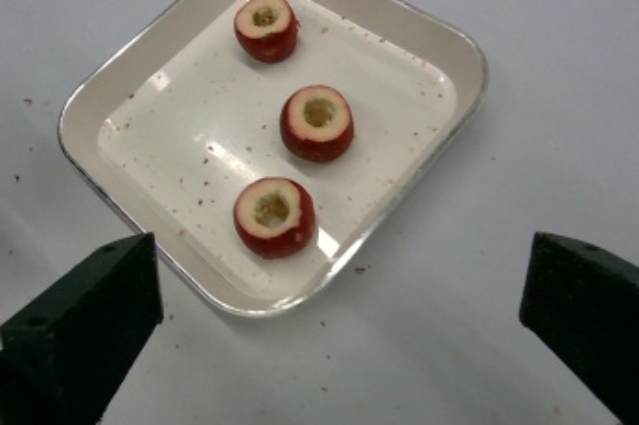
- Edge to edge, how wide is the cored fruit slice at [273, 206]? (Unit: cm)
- ~2.9 centimeters
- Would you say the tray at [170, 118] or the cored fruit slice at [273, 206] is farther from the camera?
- the tray
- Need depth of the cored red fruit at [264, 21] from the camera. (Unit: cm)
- ~18.7 centimeters
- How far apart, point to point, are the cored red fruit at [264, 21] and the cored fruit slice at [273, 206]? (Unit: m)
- ~0.096 meters
